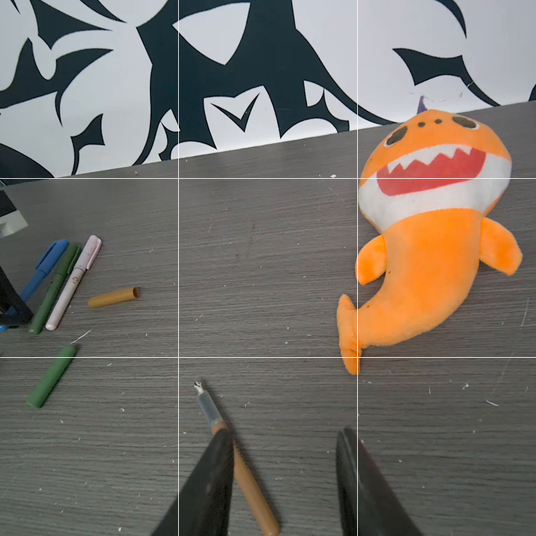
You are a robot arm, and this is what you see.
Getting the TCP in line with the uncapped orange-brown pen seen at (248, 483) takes 2.4 cm to the left and 13.0 cm down.
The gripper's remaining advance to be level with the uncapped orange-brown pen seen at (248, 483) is 6.3 cm.
